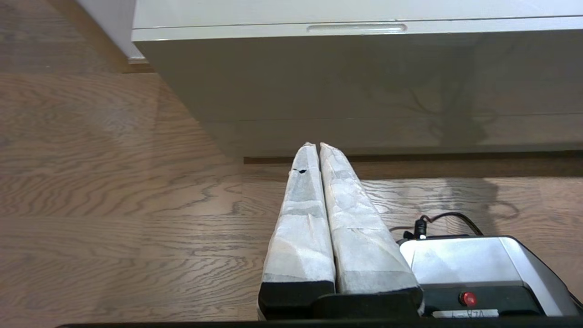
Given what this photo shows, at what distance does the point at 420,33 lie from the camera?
0.363m

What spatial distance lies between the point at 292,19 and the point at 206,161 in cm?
68.3

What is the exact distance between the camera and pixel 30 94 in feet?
3.461

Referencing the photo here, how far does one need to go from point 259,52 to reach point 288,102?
0.154 metres

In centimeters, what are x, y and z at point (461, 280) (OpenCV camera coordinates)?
(36.6, 23.5, 61.8)

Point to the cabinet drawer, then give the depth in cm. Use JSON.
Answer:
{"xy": [364, 69], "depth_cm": 43.4}

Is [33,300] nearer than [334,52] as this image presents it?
No

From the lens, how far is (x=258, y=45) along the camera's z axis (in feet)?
1.248

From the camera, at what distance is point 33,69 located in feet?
3.553

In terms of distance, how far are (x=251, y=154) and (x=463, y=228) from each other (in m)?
0.679

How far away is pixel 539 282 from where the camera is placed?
0.613m

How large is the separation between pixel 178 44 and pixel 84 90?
90.2cm

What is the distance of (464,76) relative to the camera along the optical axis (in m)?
0.456

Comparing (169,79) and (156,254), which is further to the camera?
(156,254)

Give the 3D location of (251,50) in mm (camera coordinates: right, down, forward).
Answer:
(-50, -158, 390)

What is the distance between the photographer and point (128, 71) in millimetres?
1058

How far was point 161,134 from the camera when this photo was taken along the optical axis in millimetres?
1001

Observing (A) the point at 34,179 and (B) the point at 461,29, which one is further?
(A) the point at 34,179
